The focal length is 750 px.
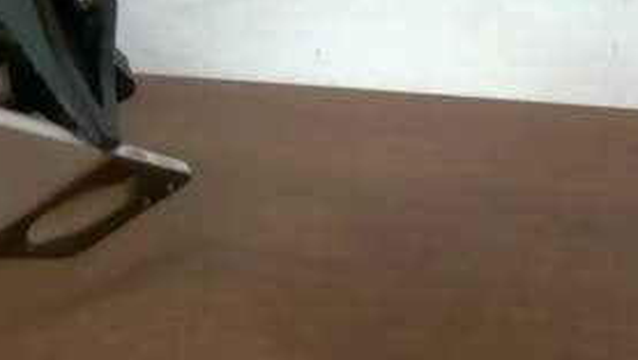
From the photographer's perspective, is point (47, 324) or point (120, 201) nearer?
point (120, 201)

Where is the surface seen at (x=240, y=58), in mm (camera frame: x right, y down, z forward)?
(-71, -115, 731)

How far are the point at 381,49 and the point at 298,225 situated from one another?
23.3 cm

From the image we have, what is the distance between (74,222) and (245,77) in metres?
0.461

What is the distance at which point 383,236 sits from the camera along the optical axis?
1.525 feet

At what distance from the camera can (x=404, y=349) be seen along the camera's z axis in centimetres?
37.0

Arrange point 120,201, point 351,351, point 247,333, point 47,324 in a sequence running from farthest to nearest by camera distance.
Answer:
1. point 47,324
2. point 247,333
3. point 351,351
4. point 120,201

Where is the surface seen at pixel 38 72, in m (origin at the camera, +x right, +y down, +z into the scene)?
(-0.089, -0.035, 0.258)

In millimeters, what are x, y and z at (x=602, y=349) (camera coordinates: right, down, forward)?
(138, 83, 347)

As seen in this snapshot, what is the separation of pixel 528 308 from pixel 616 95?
27.5cm

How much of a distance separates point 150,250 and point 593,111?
1.167 feet

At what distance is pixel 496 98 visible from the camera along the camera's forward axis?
0.632 metres

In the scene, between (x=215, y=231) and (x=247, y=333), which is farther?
(x=215, y=231)

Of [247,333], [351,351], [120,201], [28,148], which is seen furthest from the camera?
[247,333]

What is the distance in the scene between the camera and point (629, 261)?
406 mm

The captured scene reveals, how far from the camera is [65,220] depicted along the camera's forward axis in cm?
28.5

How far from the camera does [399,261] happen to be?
1.441ft

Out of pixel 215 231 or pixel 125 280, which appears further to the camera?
pixel 215 231

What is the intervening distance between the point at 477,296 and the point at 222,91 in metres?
0.393

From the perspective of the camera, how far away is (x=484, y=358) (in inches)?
14.00

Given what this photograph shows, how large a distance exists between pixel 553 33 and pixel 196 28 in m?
0.340

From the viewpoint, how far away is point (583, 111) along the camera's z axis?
0.589 meters

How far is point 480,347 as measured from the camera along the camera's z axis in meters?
0.363
